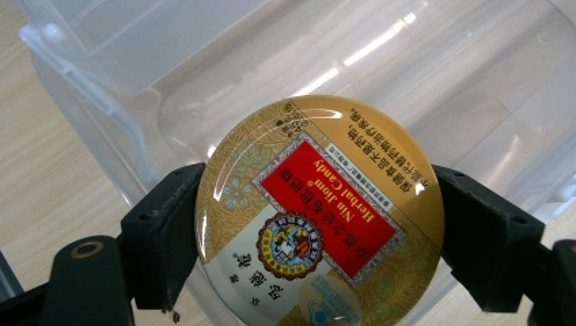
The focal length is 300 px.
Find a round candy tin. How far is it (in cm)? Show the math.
Pixel: (321, 213)
Endpoints: (196, 210), (442, 210)
Apparent size = 442 - 196 = 246 px
Real size ~ 6.7 cm
Distance = focal length * real size / apparent size = 300 * 6.7 / 246 = 8.2 cm
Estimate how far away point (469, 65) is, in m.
0.227
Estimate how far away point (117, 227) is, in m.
0.205
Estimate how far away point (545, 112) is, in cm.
22.1
